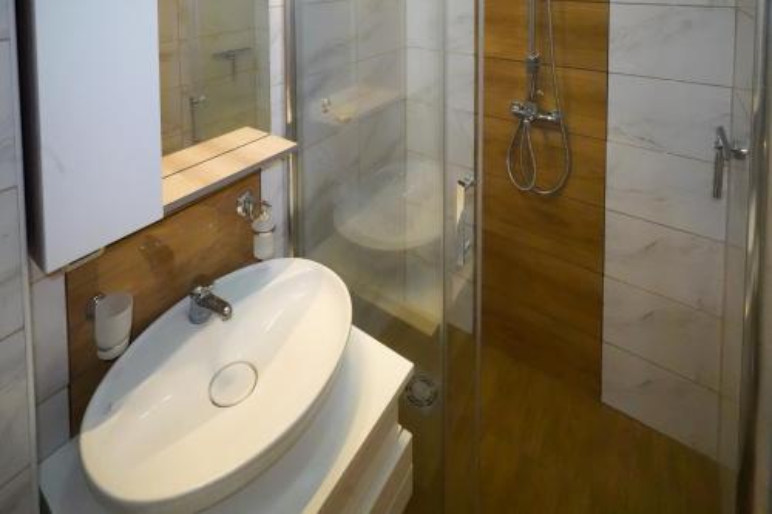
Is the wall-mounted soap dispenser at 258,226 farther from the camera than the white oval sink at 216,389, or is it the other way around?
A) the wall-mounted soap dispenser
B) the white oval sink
A
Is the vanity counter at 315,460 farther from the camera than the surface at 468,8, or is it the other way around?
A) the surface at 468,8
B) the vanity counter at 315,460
A
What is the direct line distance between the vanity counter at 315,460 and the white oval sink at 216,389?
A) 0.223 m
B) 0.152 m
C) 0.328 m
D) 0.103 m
A
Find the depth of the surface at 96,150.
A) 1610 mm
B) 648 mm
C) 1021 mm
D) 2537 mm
C
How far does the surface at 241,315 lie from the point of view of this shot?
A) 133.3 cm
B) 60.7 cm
A
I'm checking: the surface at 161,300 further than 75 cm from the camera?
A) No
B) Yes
B
